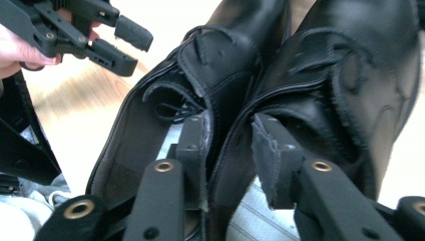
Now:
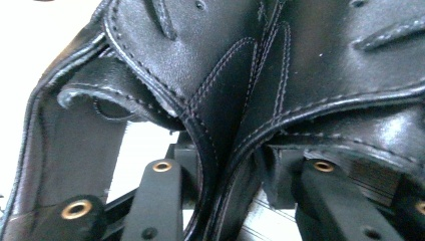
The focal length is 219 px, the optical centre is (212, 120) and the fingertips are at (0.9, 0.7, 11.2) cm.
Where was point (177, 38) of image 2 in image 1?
[207, 65]
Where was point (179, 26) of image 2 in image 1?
[209, 60]
